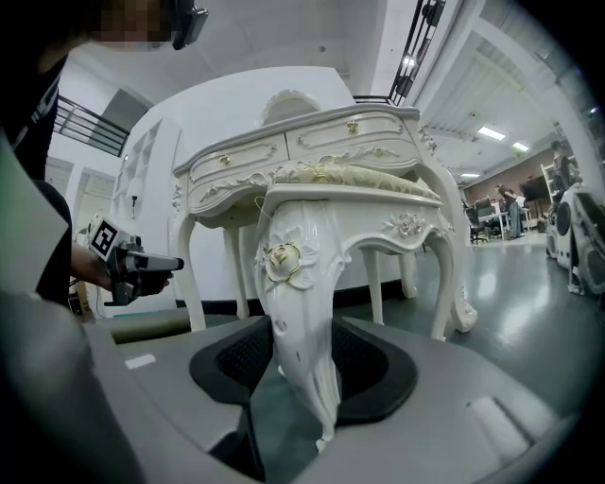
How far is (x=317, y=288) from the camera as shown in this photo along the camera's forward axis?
0.319ft

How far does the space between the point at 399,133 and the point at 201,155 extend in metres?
0.647

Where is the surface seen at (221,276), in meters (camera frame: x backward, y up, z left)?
(-0.847, -0.208, 0.523)

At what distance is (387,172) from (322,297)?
1.276 feet

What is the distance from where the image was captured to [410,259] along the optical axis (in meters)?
0.600

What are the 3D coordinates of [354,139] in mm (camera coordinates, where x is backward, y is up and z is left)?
(-341, 300, -148)

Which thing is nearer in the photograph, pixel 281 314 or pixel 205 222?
pixel 281 314

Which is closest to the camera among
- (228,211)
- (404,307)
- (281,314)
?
(281,314)

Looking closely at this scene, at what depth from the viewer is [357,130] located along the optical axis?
1.104 ft

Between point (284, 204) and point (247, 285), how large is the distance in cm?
84.1

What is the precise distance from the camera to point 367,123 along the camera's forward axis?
1.071 feet

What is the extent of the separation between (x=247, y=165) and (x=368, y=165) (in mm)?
354

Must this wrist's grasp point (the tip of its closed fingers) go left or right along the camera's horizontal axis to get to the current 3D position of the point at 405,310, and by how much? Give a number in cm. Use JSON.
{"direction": "right", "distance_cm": 46.7}

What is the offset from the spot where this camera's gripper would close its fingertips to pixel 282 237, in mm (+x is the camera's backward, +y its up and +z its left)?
(-2, 58, 8)

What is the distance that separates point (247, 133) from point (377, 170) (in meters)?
0.419

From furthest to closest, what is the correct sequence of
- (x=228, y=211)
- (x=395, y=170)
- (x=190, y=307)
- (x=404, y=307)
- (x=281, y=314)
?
(x=228, y=211) > (x=404, y=307) > (x=190, y=307) > (x=395, y=170) > (x=281, y=314)

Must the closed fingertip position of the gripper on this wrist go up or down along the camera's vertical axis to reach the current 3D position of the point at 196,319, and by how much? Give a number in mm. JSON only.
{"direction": "down", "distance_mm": 229}

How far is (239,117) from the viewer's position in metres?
0.870

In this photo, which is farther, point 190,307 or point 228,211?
point 228,211

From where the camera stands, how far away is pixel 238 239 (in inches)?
31.23

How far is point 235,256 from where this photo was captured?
0.759 metres

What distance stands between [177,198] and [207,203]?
0.196 m

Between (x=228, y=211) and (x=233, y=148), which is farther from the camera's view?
(x=228, y=211)

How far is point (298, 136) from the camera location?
0.383 meters

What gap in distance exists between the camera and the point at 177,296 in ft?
2.970

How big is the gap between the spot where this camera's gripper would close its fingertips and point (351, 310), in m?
0.670

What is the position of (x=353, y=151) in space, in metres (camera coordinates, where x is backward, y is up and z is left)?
(-0.339, 0.254, -0.139)
